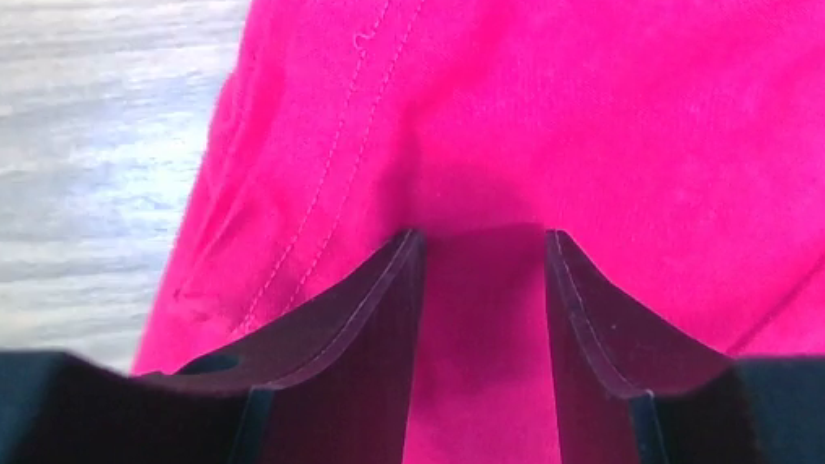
The pink cloth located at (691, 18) is located 75 millimeters from the end effector's fingertips.
